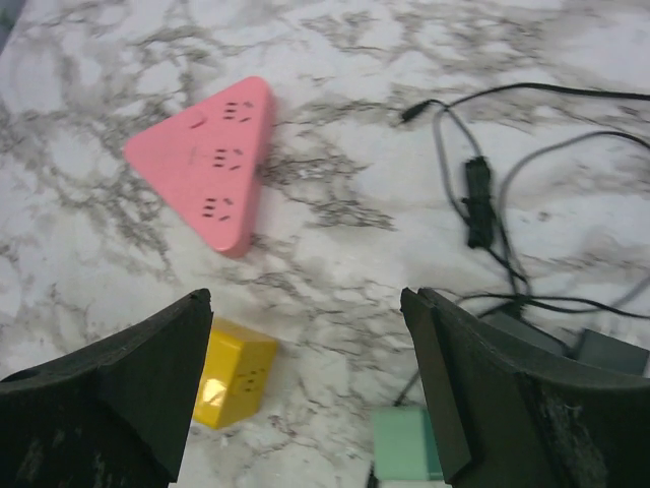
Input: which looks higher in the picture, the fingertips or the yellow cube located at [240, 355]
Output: the fingertips
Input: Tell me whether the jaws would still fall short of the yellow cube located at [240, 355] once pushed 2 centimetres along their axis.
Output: yes
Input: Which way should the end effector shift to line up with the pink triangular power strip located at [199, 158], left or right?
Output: left
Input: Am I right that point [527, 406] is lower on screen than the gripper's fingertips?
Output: yes
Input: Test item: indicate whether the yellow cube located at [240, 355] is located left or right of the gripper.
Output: left
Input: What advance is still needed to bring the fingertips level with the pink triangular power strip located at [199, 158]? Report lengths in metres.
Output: 0.184 metres
